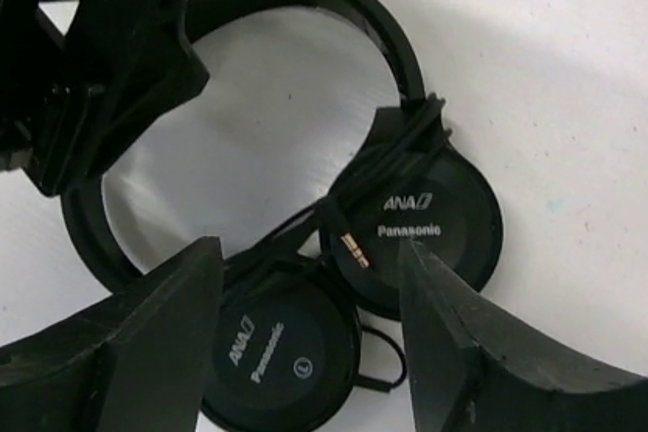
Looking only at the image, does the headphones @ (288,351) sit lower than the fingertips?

Yes.

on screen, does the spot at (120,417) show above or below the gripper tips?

Below.

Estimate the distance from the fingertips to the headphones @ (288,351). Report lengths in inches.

Roughly 3.2 in.

